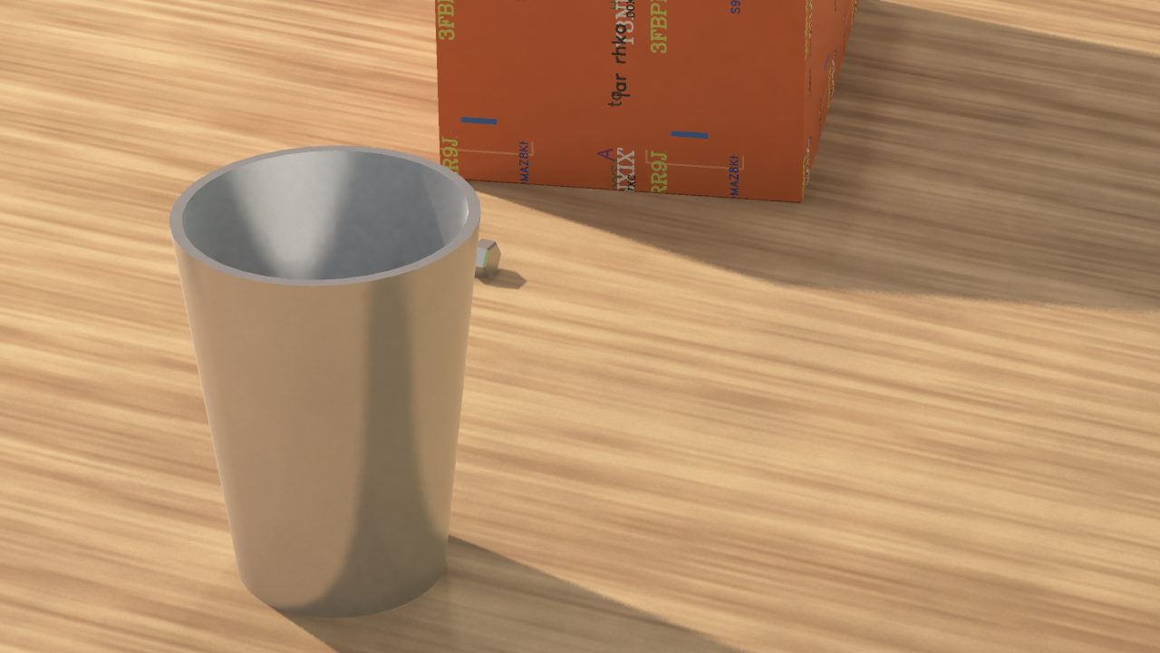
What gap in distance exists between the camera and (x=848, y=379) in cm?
104.8

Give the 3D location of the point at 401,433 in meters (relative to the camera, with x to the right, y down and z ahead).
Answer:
(-0.043, 0.026, 0.920)

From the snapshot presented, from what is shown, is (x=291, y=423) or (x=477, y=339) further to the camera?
(x=477, y=339)

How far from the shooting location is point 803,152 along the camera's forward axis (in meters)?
1.13

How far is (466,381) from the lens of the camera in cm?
104.9

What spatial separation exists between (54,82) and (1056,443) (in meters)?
0.38

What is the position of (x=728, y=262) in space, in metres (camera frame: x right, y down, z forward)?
(0.043, -0.018, 1.109)

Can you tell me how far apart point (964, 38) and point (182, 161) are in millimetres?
260

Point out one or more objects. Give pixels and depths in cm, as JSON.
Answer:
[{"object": "cup", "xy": [332, 365], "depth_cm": 90.2}]

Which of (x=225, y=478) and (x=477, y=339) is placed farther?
(x=477, y=339)

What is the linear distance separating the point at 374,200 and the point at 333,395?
0.07m

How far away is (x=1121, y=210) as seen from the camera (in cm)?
113.5

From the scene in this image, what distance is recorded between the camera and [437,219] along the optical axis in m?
0.94

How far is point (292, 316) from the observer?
89.4cm

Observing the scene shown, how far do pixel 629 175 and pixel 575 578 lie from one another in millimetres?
216

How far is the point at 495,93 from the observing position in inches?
44.96

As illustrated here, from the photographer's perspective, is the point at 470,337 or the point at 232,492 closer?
the point at 232,492

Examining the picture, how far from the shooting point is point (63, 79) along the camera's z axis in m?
1.23
